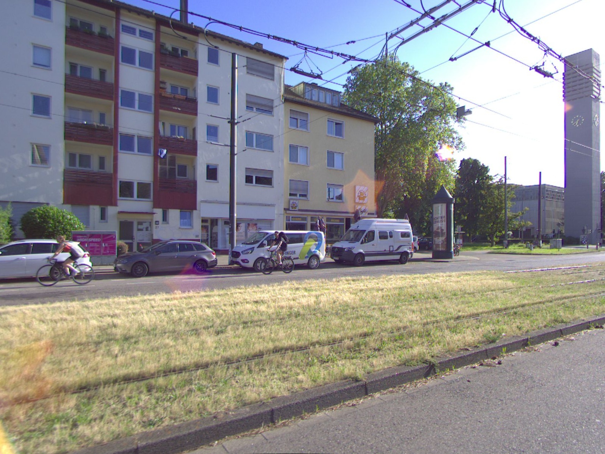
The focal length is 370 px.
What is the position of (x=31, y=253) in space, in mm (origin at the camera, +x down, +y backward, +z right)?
(933, -13384, -9901)

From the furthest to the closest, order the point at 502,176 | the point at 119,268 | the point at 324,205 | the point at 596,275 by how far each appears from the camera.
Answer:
the point at 502,176
the point at 324,205
the point at 119,268
the point at 596,275

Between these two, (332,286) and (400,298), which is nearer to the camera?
(400,298)

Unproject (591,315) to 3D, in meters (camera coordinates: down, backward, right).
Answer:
(1.47, -6.54, 4.98)

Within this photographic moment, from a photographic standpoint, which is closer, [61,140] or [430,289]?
[430,289]

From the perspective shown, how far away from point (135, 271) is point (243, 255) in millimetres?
4979

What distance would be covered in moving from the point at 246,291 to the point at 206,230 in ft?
80.5

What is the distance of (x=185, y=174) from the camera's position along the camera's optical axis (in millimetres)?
27312

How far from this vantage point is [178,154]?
26.9 metres

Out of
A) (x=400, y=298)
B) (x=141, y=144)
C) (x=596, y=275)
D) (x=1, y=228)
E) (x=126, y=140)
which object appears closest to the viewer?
(x=400, y=298)

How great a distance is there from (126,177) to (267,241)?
11657 mm

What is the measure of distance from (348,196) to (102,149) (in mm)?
20700

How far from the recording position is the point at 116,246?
62.7 feet

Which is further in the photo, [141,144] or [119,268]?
[141,144]

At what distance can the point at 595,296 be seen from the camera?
8.28 metres

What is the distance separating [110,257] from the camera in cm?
1874

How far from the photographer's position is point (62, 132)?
21.8m

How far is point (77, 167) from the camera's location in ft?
75.6

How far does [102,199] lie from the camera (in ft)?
75.3

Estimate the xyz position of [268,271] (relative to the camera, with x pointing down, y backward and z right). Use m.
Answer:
(1.91, -16.55, -1.51)

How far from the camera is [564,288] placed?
9.55 metres

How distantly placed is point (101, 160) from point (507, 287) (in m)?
24.2

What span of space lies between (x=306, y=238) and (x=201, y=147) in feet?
37.9
